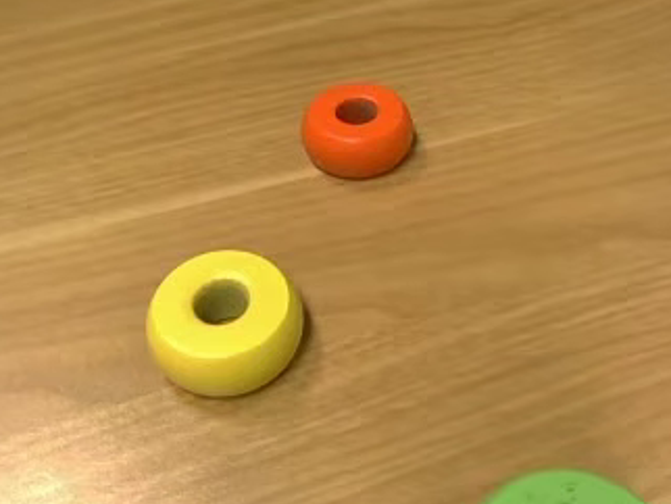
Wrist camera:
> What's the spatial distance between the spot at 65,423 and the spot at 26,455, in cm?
1.4 cm or so.
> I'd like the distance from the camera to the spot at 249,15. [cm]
The spot at 249,15 sits about 40.4 cm away.
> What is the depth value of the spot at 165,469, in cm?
The camera is 23.7 cm from the spot at 165,469.
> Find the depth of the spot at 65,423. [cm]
Approximately 24.8 cm.
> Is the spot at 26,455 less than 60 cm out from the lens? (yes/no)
yes
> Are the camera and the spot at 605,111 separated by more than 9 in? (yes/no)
yes
